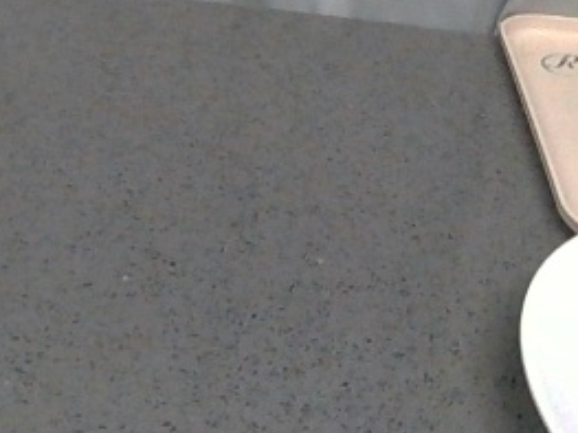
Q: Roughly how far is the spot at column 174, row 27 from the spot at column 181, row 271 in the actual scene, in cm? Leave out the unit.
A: 27.0
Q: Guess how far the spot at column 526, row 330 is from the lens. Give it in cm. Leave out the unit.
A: 37.9
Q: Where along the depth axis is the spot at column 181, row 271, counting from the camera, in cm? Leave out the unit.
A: 43.2
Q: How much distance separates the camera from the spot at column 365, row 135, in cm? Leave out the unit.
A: 55.1
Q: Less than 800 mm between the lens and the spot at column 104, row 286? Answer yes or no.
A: yes
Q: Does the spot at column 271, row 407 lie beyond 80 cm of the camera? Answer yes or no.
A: no
